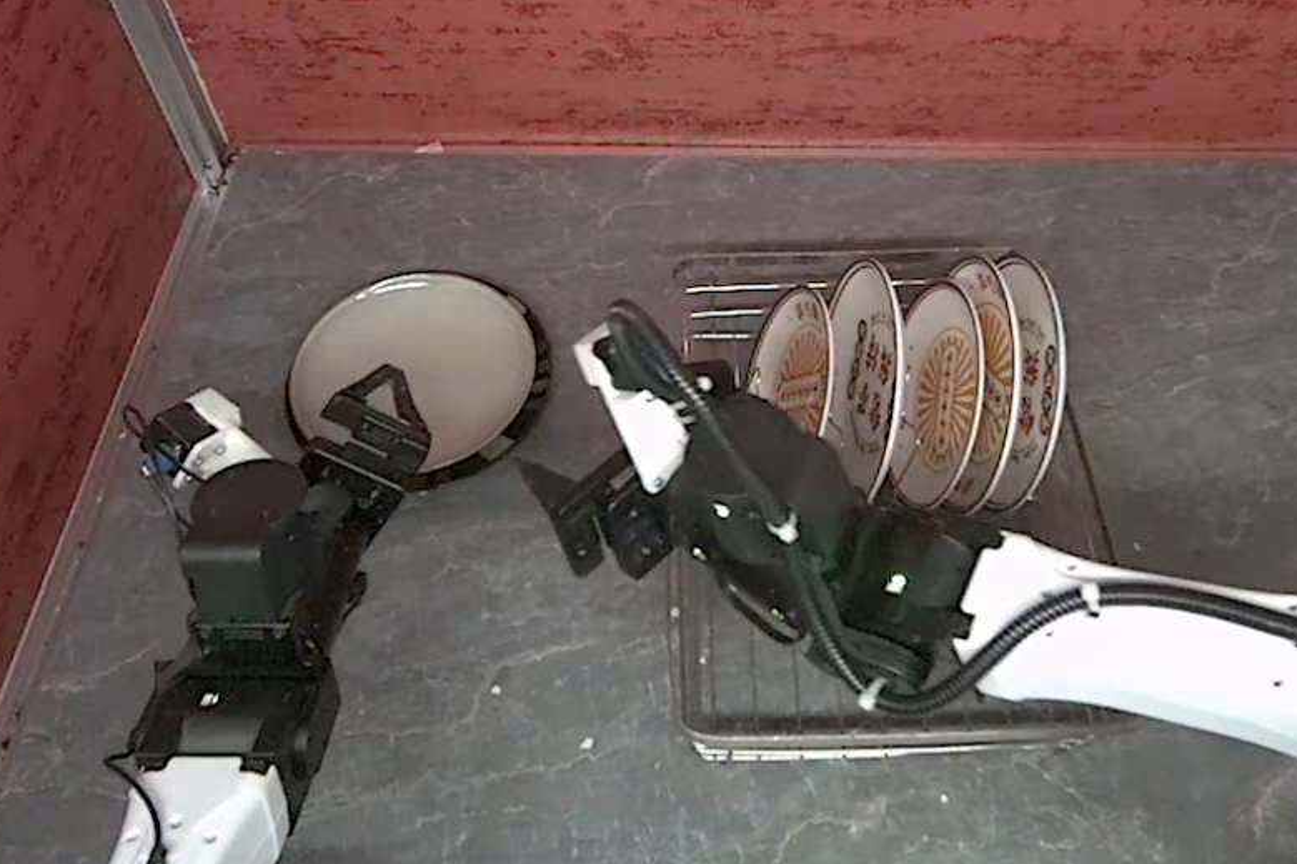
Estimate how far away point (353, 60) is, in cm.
120.3
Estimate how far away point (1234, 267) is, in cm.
116.5
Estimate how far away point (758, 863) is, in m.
0.81
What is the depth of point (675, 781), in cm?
84.7
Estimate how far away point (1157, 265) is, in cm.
117.0
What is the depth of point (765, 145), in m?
1.30
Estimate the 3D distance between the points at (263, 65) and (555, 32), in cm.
30.1
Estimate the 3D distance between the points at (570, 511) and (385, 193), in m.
0.66
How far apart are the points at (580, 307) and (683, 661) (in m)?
0.36
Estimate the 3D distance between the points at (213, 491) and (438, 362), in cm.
42.3
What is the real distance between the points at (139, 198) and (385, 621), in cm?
51.5
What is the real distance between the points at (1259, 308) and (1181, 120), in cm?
22.9
